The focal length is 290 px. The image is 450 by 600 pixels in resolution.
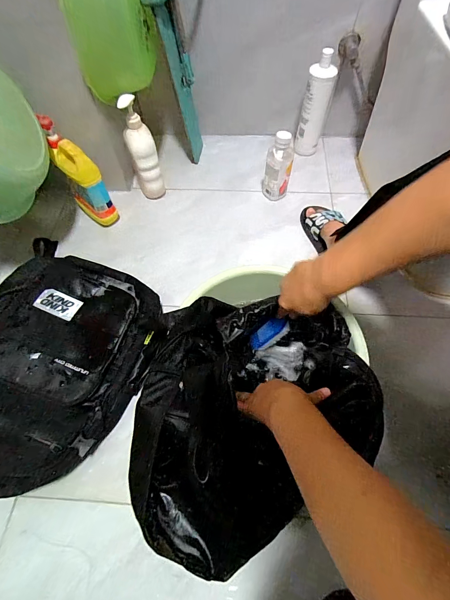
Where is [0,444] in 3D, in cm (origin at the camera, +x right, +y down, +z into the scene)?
(-40.1, 25.7, 51.8)

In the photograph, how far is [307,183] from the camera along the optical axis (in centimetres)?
92.9

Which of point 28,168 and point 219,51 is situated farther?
point 219,51

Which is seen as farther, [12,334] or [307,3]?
[307,3]

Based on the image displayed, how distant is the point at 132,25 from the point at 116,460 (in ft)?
3.077

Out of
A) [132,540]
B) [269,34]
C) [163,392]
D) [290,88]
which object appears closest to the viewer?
[163,392]

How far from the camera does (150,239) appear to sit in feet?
2.775

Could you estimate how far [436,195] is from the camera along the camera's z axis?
0.883ft

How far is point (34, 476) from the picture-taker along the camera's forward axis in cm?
51.1

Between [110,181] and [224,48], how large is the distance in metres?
0.515

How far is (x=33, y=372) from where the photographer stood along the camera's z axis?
57.8cm

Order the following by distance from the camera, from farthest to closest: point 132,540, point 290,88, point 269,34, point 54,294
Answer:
point 290,88, point 269,34, point 54,294, point 132,540

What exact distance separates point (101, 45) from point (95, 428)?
34.16 inches

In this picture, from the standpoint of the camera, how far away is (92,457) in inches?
22.21

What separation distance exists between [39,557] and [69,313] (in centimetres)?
44.4

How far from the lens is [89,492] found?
54.7cm

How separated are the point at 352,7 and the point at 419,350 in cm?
88.8

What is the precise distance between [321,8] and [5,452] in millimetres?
1229

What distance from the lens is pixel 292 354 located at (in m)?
0.598

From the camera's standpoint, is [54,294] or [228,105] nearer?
[54,294]

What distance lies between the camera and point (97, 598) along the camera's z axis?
483 millimetres

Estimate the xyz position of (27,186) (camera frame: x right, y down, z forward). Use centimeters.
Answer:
(-41.3, -23.7, 60.8)

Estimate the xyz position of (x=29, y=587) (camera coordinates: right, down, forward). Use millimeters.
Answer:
(-329, 484, 488)
